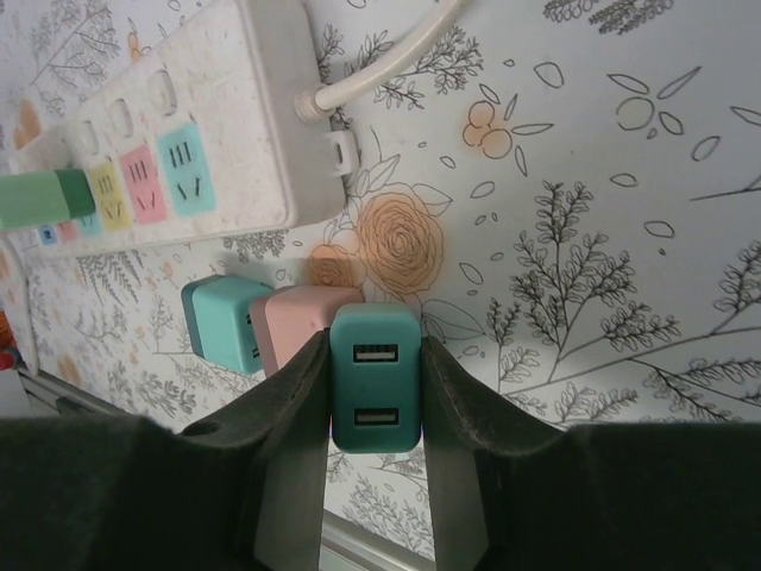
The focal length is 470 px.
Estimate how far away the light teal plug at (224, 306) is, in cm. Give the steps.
Physical size ≈ 4.5 cm
Edges: (217, 364), (229, 274)
Size in the image = √((229 − 217)² + (364 − 274)²) = 91 px
Depth = focal length × physical size / size in the image = 470 × 4.5 / 91 = 23.2 cm
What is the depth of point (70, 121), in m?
0.248
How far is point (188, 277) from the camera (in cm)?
28.1
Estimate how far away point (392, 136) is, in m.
0.160
